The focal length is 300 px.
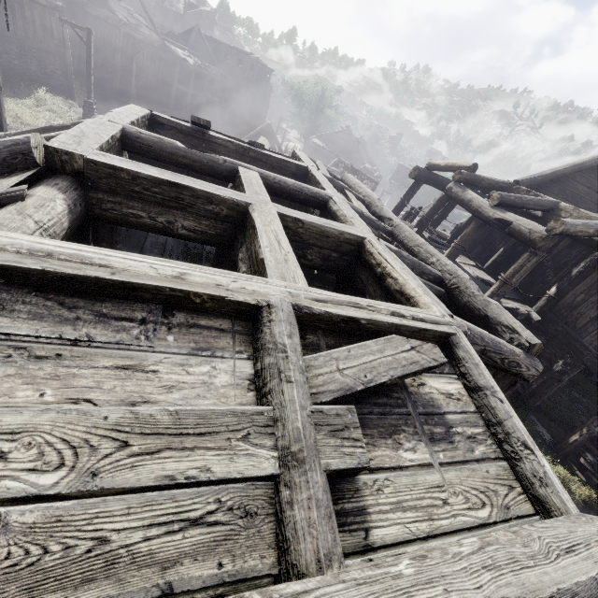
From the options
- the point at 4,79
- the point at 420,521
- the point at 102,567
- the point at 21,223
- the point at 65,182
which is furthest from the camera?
the point at 4,79

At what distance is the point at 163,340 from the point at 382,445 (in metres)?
1.81

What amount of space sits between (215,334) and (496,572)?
7.18 feet

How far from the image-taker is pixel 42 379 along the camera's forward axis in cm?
170

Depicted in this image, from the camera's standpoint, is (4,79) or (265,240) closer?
(265,240)

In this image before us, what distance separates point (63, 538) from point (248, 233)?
139 inches

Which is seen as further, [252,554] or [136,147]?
[136,147]

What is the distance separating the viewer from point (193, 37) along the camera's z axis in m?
37.4

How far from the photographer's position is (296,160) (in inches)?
350

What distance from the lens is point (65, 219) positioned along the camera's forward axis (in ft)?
10.9

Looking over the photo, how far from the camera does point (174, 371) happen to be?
6.64ft

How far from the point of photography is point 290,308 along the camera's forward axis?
2.60 meters

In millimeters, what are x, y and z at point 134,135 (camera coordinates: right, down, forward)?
(-2904, -2888, 5266)

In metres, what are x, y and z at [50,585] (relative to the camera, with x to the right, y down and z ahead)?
(-1.02, 1.18, 1.23)

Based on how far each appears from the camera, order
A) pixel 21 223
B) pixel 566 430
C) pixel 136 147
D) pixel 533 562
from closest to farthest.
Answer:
pixel 533 562, pixel 21 223, pixel 136 147, pixel 566 430

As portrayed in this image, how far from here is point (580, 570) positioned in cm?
171

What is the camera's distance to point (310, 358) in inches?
97.1

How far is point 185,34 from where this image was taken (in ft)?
128

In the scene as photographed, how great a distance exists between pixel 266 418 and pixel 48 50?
99.6 feet

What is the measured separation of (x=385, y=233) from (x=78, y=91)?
106 feet

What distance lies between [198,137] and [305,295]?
6.91 metres

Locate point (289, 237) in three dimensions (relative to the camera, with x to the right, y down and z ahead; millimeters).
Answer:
(-162, -1008, 4926)

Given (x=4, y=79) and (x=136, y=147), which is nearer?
(x=136, y=147)
